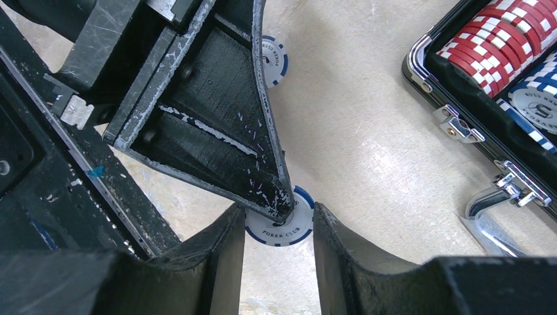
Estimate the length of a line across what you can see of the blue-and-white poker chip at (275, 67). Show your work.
True size ≈ 3.5 cm
Opposite edges: (275, 38), (275, 85)
Size in pixels = 85 − 38 = 47 px
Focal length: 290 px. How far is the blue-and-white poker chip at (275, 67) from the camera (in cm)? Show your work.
Depth = focal length × true size / size in pixels = 290 × 3.5 / 47 = 21.6 cm
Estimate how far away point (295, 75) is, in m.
0.21
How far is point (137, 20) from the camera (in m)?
0.09
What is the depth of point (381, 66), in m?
0.20
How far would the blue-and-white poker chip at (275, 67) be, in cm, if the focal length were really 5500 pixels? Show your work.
Depth = focal length × true size / size in pixels = 5500 × 3.5 / 47 = 409.6 cm
